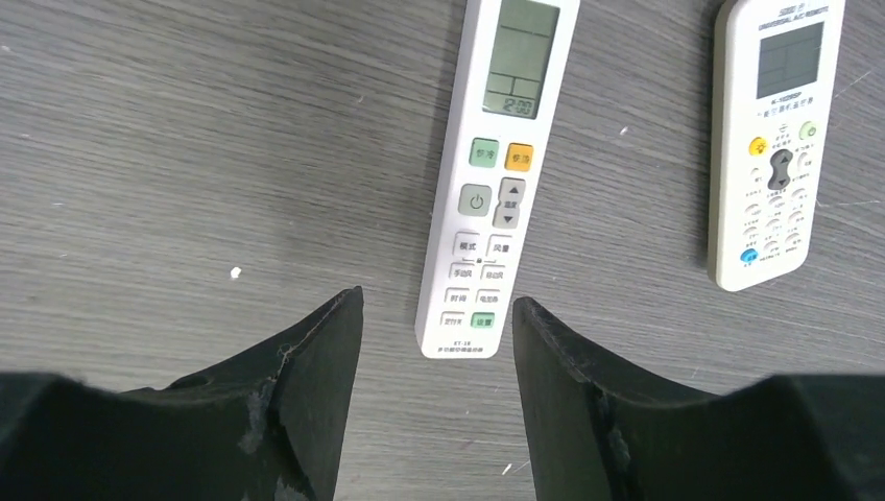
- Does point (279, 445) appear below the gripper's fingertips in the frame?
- Yes.
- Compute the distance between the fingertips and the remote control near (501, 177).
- 55 mm.
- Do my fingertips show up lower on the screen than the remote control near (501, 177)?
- Yes.
